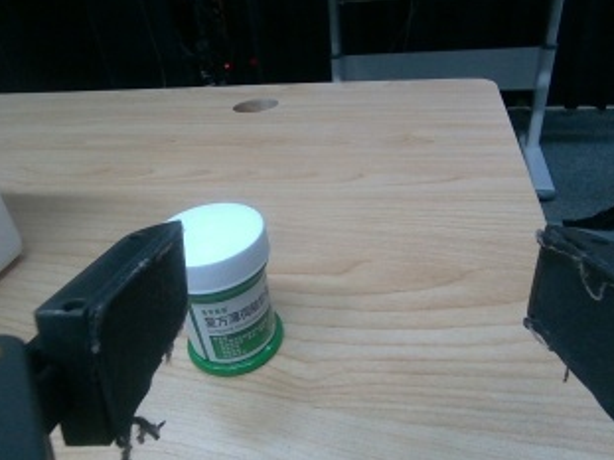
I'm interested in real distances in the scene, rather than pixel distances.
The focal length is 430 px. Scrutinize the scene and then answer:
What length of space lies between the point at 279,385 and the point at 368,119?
0.956 ft

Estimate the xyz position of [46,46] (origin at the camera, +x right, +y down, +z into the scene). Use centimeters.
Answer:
(-113.9, -80.4, 187.9)

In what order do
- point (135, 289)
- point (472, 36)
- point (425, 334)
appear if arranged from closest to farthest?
1. point (135, 289)
2. point (425, 334)
3. point (472, 36)

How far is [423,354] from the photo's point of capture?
16.5 centimetres

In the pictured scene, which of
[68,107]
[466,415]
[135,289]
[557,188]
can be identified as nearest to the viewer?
[135,289]

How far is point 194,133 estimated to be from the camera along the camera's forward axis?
0.408m

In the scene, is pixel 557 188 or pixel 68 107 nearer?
pixel 68 107

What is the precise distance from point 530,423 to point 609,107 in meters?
2.420

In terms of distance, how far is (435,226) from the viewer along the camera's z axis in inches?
9.37

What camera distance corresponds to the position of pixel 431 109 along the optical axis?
1.305 ft

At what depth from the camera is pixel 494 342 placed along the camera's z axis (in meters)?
0.166

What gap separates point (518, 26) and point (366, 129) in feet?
5.603

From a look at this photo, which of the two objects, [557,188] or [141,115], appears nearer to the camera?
[141,115]

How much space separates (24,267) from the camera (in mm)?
244

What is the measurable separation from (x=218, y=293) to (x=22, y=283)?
0.492 feet

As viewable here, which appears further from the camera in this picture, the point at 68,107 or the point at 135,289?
the point at 68,107

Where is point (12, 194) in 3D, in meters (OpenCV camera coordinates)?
(-0.225, -0.027, 0.330)

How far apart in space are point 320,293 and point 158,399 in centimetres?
8.1

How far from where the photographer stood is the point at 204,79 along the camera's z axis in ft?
6.531

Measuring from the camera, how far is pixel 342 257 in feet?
0.729

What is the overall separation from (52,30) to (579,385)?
2266 millimetres

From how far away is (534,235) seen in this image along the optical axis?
22.0 centimetres

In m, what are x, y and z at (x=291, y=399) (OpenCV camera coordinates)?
(-0.006, 0.061, 0.154)
